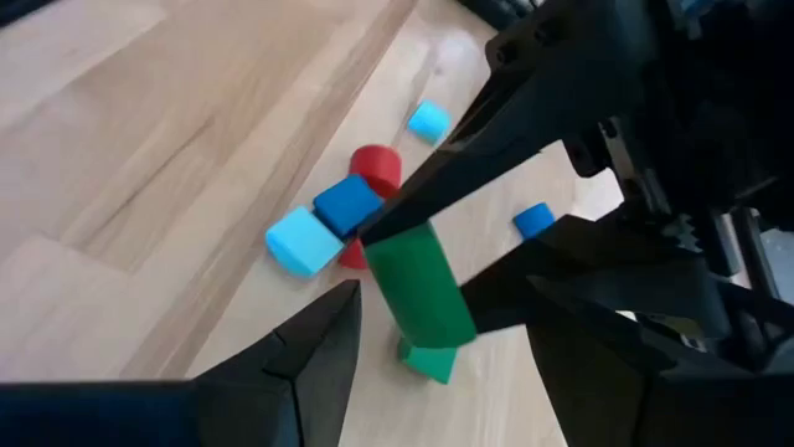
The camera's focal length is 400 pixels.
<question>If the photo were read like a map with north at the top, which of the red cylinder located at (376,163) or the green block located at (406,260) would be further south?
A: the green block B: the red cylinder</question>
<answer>A: the green block</answer>
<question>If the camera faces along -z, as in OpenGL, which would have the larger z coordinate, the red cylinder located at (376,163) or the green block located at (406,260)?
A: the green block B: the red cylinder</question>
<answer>A: the green block</answer>
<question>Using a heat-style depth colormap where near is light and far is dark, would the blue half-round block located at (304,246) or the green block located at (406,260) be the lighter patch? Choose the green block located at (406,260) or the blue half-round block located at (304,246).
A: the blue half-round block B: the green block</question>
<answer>B: the green block</answer>
